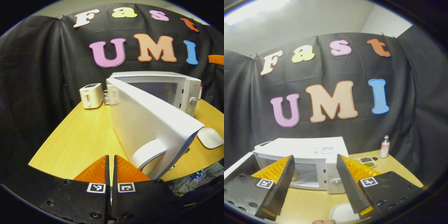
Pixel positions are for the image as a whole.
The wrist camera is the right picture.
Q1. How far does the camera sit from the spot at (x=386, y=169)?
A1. 18.4 inches

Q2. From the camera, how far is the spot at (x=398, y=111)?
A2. 29.9 inches

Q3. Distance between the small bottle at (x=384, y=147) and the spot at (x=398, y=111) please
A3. 14.6 inches

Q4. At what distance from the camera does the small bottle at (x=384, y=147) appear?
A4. 24.3 inches

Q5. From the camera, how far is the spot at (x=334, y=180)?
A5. 11.0 inches

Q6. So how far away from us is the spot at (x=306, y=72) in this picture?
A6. 30.5 inches

